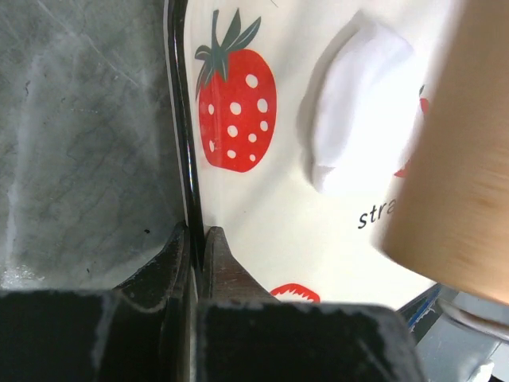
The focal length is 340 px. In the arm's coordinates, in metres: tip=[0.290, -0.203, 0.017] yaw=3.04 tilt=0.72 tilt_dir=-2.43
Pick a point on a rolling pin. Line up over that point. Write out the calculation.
Rolling pin: pixel (470, 234)
Going straight down, the gripper lands at: (198, 228)
Gap right in the picture ~ 0.035 m
Gap up in the picture ~ 0.029 m
Picture right, in the arm's axes = (cos(yaw), sin(yaw)) = (cos(3.04), sin(3.04)) = (-0.995, 0.101)
Picture up, in the arm's axes = (-sin(yaw), cos(yaw)) = (-0.101, -0.995)
Move = gap right * picture right + gap up * picture up = 0.035 * (-0.995, 0.101) + 0.029 * (-0.101, -0.995) = (-0.038, -0.025) m
New position = tip + move = (0.290, -0.203) + (-0.038, -0.025) = (0.252, -0.228) m
Distance to move = sqrt((-0.038)**2 + (-0.025)**2) = 0.045 m
Lined up already (within 0.02 m)? 0.045 >= 0.02, so no
